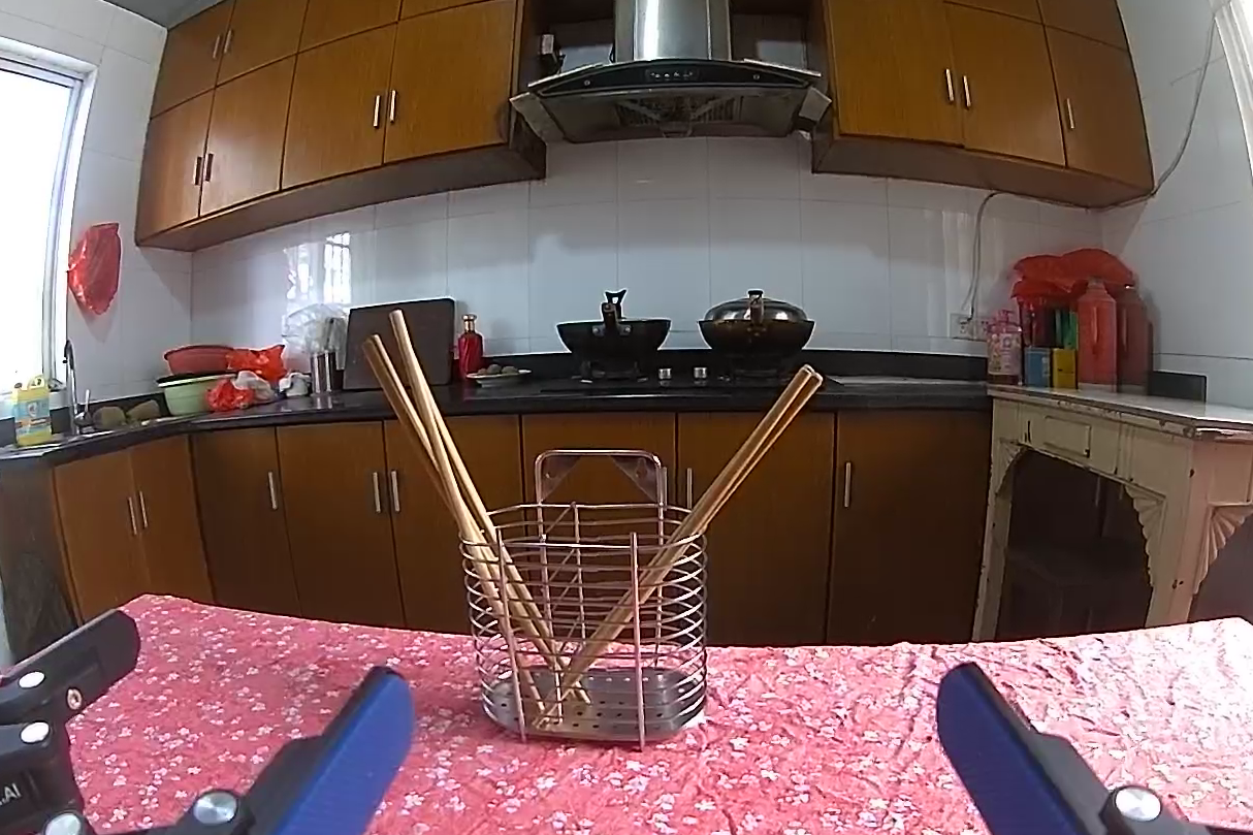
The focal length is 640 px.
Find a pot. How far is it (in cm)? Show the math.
Pixel: (757, 329)
Edge pixels: (711, 308), (801, 348)
Size in the image = √((801 - 711)² + (348 - 308)²) = 98 px
Real size ≈ 26.8 cm
Depth = focal length · real size / size in the image = 640 · 26.8 / 98 = 175.0 cm
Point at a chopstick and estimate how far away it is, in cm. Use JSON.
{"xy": [808, 381], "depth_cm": 34.3}
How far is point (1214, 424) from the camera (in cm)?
63.1
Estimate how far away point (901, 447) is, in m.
1.469
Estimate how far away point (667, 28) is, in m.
1.479
